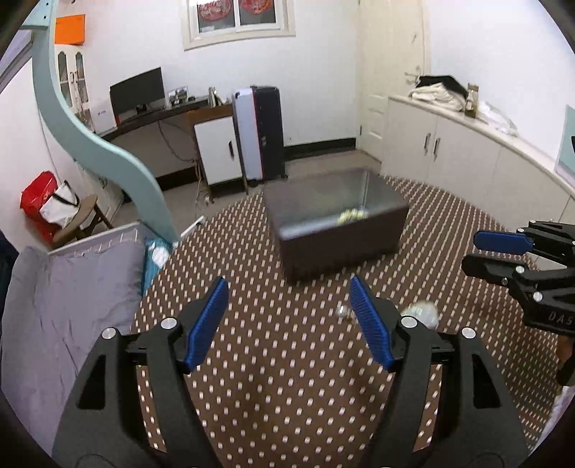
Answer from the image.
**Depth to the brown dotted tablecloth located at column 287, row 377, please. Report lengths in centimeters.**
14.8 centimeters

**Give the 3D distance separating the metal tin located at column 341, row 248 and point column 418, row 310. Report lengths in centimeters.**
9.9 centimeters

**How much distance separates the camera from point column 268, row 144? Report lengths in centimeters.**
161.7 centimeters

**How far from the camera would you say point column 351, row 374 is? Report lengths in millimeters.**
145 millimeters

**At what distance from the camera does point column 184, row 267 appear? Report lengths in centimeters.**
24.9 centimeters

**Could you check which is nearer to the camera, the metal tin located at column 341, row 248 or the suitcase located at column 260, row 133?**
the metal tin

